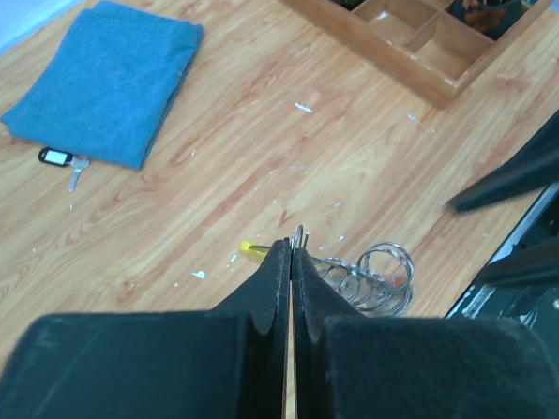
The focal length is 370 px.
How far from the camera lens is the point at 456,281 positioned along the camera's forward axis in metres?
0.40

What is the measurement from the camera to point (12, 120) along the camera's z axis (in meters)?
0.49

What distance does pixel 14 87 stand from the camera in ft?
1.78

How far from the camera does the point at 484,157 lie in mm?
446

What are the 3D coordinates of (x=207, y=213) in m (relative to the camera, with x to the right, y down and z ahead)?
(-0.086, 0.004, 0.447)

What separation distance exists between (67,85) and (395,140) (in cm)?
45.4

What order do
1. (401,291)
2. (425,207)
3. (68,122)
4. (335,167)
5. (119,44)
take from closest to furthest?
(401,291) < (425,207) < (335,167) < (68,122) < (119,44)

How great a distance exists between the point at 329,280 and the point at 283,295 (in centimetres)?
32.4

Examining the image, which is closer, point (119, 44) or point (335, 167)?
point (335, 167)

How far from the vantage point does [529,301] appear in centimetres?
38.0

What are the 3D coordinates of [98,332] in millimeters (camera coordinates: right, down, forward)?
(-17, 11, 34)

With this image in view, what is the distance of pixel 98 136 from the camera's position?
1.567 feet

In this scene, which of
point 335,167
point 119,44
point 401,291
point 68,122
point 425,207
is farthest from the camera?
point 119,44

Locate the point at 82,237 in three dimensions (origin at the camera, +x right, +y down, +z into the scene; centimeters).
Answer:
(-23.8, 3.4, 44.8)

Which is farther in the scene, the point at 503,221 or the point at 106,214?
the point at 106,214

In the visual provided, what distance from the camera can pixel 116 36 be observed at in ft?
1.76

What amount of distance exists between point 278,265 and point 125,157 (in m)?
0.41

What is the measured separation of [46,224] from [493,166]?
558 mm

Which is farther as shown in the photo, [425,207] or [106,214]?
[106,214]

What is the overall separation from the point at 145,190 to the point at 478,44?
46.7 centimetres

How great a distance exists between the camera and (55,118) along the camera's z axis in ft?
1.62

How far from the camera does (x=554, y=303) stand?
0.38 metres

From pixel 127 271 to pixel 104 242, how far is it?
1.92 inches
